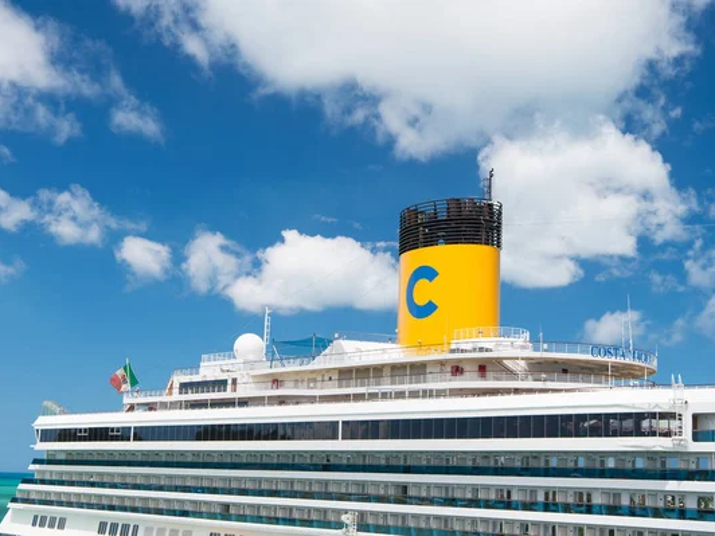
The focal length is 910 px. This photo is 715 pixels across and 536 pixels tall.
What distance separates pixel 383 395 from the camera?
41.4 metres

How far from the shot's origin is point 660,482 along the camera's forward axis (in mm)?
30312

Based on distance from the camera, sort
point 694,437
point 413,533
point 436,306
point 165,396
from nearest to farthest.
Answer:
point 694,437 → point 413,533 → point 436,306 → point 165,396

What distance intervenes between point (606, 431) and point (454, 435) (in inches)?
254

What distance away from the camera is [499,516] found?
33.8 metres

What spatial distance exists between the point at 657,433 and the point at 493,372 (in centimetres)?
974

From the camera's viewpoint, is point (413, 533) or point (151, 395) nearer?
point (413, 533)

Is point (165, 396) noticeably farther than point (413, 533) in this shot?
Yes

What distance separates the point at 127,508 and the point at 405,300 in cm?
1893

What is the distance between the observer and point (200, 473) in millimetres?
45343

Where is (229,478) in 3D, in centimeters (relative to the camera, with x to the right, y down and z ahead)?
(-620, 1020, 4416)

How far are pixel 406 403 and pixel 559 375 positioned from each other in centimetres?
645

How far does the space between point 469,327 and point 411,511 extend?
957 centimetres

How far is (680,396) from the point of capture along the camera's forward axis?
30500 mm

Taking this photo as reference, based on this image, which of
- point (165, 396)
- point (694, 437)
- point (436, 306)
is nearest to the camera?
point (694, 437)

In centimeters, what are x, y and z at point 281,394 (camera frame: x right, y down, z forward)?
(-373, 620, 4484)

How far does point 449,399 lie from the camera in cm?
3647

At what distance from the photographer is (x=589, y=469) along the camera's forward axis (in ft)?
105

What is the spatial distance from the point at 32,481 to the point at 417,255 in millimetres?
28954

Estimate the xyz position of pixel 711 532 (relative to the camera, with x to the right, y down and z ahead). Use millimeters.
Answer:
(11213, 8384, 28921)

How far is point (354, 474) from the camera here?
39.0 meters

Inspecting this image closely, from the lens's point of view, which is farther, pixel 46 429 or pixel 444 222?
pixel 46 429

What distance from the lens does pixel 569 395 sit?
32.8 meters
